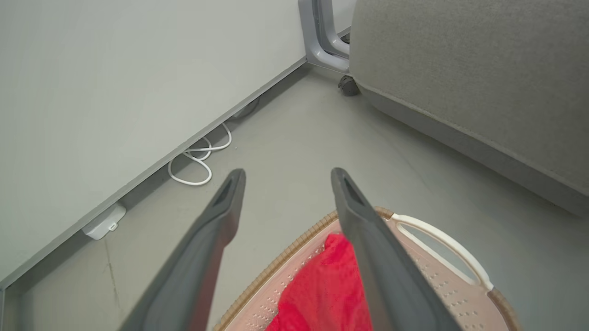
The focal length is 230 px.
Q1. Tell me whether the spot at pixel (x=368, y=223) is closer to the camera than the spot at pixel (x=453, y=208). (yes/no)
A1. Yes.

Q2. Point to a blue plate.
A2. I don't see any blue plate in this image.

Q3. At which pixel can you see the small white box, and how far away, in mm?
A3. (x=103, y=223), 518 mm

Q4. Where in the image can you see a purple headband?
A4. I can't answer that: there isn't a purple headband in the photo.

